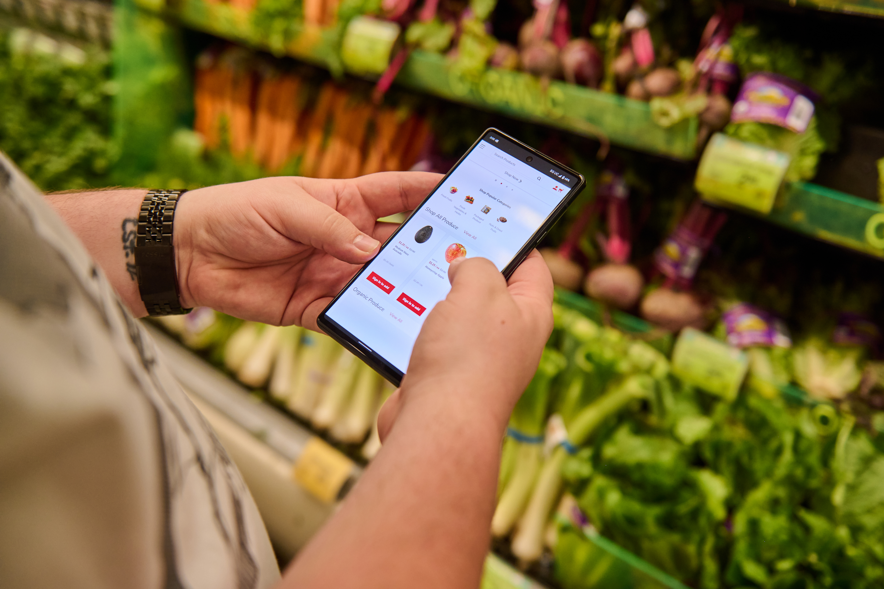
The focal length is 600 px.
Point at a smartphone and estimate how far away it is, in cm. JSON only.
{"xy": [446, 232], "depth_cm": 33.8}
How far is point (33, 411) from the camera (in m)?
0.15
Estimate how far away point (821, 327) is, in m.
0.50
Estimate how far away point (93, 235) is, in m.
0.35
